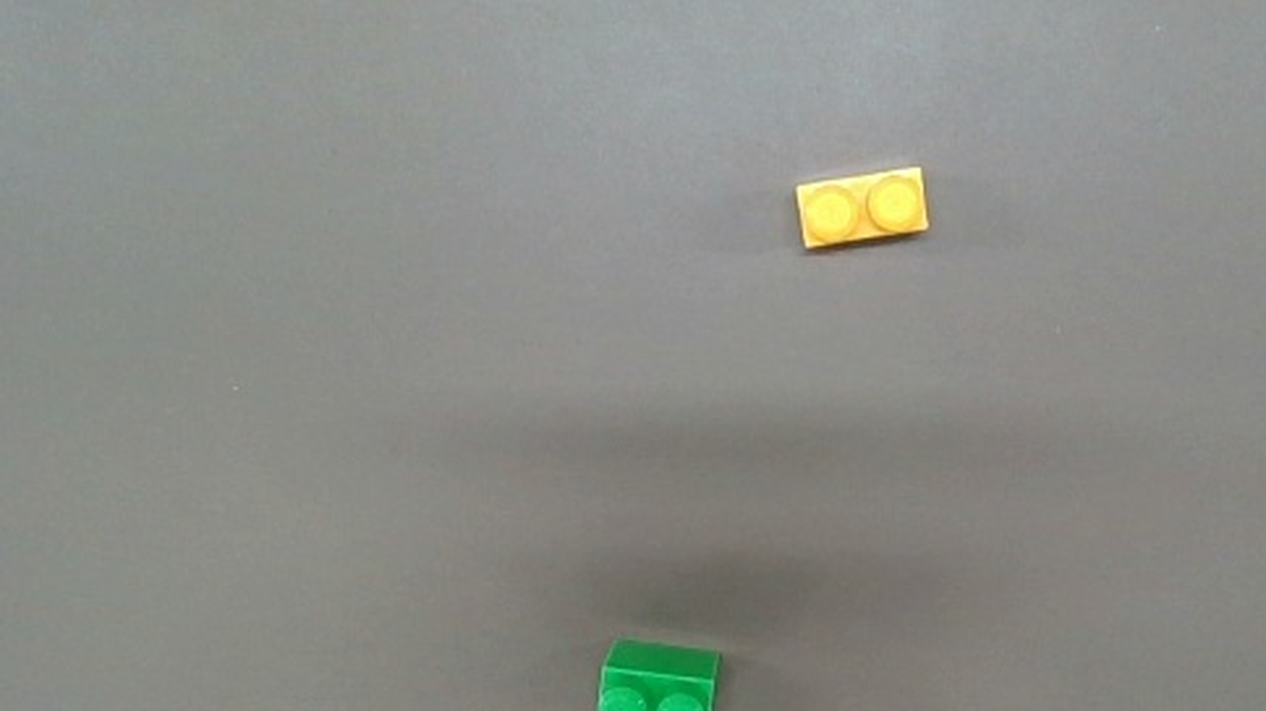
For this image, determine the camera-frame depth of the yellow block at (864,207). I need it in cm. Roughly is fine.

Around 51 cm

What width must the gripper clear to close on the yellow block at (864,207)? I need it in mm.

Around 33 mm

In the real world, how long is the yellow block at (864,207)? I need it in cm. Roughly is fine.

Around 6 cm

